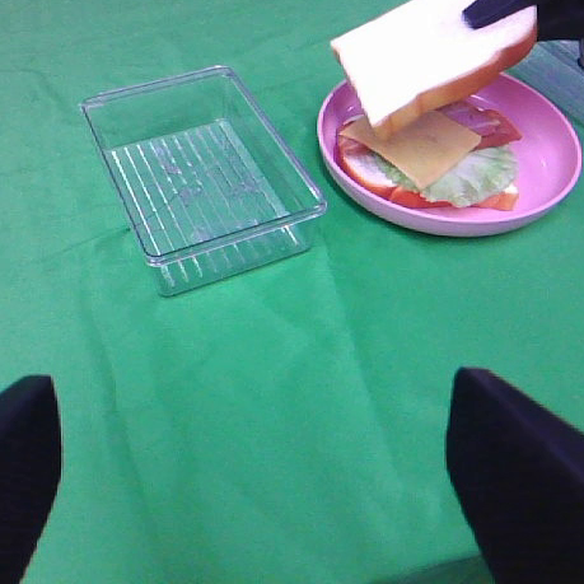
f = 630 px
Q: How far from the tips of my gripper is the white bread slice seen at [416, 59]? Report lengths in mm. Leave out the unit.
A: 380
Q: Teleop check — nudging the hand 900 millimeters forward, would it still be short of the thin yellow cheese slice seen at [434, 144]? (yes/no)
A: No
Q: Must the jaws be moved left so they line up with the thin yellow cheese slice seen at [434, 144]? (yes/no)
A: No
